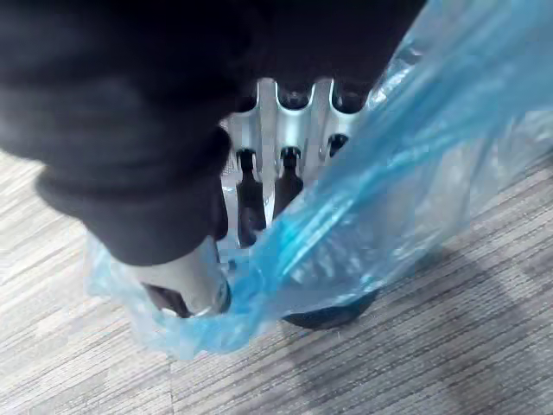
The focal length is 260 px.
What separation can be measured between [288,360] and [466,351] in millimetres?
164

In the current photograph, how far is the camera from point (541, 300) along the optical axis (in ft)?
0.748

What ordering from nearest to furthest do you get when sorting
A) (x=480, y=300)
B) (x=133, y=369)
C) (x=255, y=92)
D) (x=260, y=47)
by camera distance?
(x=260, y=47) < (x=255, y=92) < (x=480, y=300) < (x=133, y=369)

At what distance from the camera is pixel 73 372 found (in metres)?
0.351

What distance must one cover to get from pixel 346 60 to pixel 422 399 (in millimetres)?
272

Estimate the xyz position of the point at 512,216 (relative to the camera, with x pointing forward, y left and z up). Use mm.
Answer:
(276, -260, 1)

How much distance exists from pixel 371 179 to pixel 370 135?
0.016m

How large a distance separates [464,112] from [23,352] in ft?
2.022

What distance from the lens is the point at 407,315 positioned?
259mm

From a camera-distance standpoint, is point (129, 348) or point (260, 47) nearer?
point (260, 47)

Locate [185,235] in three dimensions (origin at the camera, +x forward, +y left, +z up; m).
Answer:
(0.067, 0.022, -0.005)

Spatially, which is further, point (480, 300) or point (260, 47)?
point (480, 300)

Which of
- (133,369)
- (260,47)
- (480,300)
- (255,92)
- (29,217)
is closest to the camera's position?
(260,47)

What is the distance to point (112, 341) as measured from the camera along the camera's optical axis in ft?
1.179

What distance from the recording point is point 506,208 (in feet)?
0.929

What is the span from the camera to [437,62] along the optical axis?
0.101m

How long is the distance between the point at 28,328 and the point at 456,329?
0.620 metres

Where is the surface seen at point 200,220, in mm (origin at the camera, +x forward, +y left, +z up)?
(67, 18, -1)

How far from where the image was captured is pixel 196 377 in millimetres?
295

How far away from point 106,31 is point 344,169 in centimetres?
7.6

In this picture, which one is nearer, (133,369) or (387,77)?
(387,77)

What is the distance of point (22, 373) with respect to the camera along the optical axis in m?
0.380

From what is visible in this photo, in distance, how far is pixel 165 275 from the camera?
7.3cm
